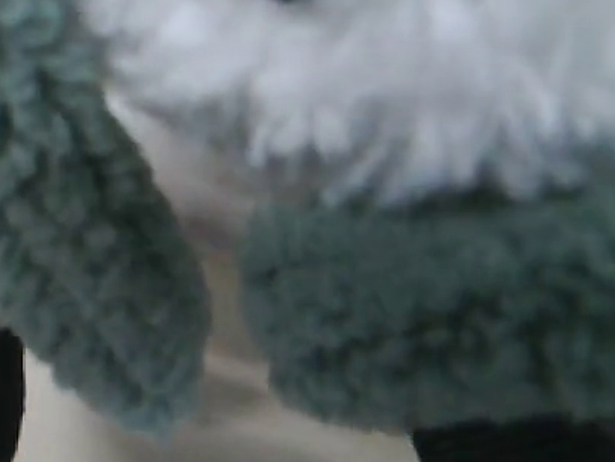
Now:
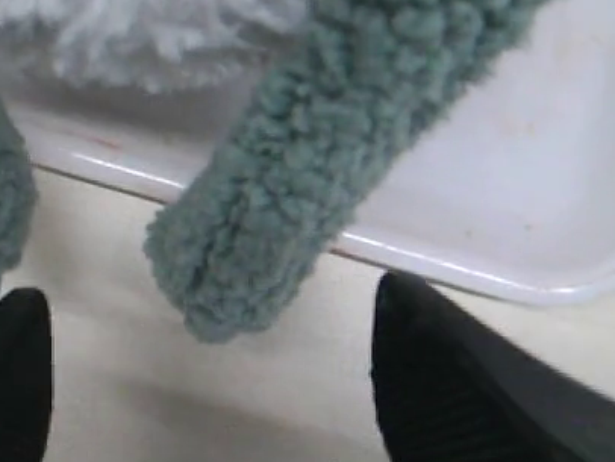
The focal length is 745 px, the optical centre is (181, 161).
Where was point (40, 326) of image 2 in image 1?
on the gripper
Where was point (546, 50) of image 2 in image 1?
out of view
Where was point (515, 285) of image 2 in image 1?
out of view
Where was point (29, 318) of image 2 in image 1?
on the gripper
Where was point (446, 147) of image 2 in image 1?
out of view
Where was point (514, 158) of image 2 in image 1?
out of view
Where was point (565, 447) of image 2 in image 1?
on the gripper
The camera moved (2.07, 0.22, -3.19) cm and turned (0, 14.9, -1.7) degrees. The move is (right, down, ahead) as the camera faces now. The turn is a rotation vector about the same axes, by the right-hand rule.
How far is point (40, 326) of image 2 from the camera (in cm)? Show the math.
In image 1: it moves with the camera, so can't triangulate
Estimated depth ≈ 11.0 cm
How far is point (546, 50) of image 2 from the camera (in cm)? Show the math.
In image 1: out of view, so can't triangulate
Estimated depth ≈ 18.2 cm
